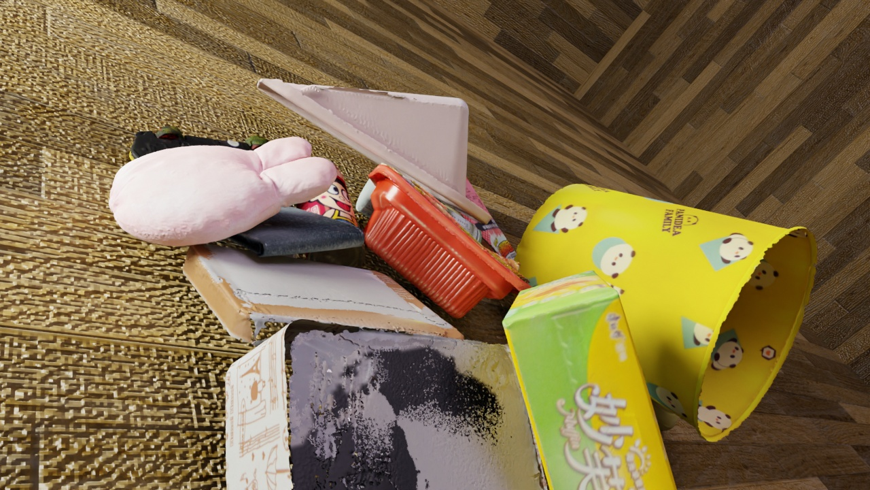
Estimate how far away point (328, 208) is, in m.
0.58
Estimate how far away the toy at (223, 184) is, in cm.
46.7
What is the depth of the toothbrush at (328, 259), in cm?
49.2
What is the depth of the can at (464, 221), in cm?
73.4
